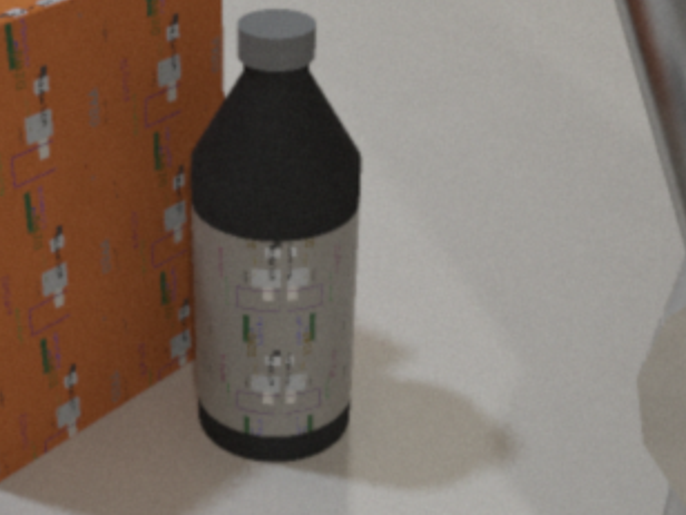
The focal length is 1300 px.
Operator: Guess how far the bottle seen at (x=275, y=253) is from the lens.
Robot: 51 centimeters
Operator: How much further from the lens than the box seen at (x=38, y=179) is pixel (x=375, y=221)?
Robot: 24 centimeters
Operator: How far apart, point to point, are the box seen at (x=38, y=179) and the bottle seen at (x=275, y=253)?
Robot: 10 centimeters
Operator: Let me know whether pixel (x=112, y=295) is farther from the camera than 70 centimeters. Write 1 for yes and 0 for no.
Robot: 0
